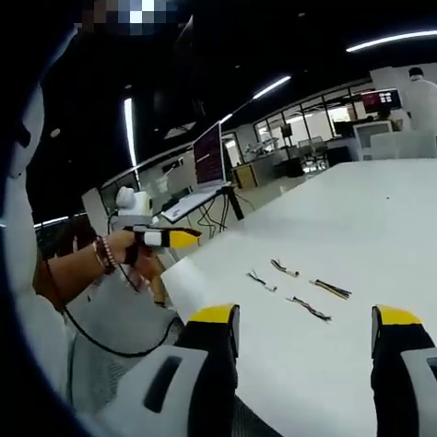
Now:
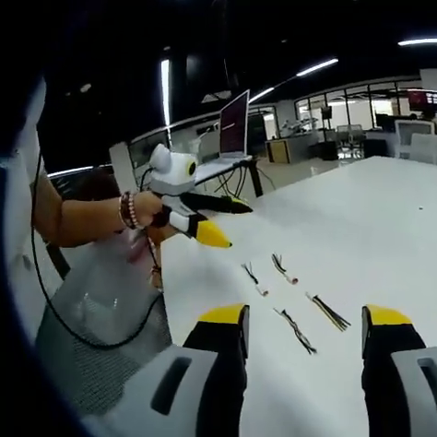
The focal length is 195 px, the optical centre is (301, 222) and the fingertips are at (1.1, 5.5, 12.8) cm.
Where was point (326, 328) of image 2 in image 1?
[334, 301]
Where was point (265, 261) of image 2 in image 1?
[266, 266]
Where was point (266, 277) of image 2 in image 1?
[271, 277]
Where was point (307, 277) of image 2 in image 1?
[306, 268]
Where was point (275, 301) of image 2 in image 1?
[284, 293]
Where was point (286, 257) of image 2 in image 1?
[283, 258]
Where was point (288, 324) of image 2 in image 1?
[300, 306]
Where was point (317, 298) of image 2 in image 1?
[319, 281]
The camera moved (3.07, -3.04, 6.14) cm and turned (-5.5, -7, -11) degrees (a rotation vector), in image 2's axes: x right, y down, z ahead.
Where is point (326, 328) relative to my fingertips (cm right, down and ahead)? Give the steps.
Same point in image 1: (334, 301)
Lens distortion: too large to triangulate
Estimated depth ~ 21.7 cm
Right of the camera ~ 3.2 cm
Down from the camera ~ 13.3 cm
From the fingertips = (right, down, depth) - fingertips = (3.2, 13.3, 21.7) - (1.1, 5.5, 12.8) = (2.1, 7.8, 8.9) cm
Would the fingertips close on that exact spot? no
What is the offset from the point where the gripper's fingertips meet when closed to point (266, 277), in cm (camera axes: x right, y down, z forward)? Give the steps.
Same point in image 1: (271, 277)
Lens distortion: small
Corrected for the turn = (271, 277) rotated by (5.5, 7, 11) degrees = (287, 253)
Shift in y = 253 - 277 = -24 px
Pixels from centre = 253 - 222 = 31 px
Depth = (focal length * move down - pixels from centre * move ahead) / shift = (195 * (-3.04) - 31 * 6.14) / (-24) = (-592.8 - 190.34) / (-24) = -783.14 / (-24) = 32.6 cm
Right of the camera ~ -6.0 cm
Down from the camera ~ 9.6 cm
From the fingertips = (right, down, depth) - fingertips = (-6.0, 9.6, 32.6) - (1.1, 5.5, 12.8) = (-7.1, 4.1, 19.8) cm
Would the fingertips close on that exact spot? no
